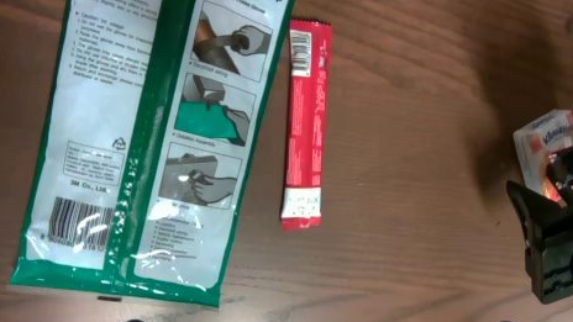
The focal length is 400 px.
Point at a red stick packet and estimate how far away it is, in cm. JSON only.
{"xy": [310, 32], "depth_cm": 29.3}
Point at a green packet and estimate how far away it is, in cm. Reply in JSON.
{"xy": [168, 54], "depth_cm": 26.0}
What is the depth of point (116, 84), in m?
0.255
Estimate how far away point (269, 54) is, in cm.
28.5
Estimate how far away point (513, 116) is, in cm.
36.8
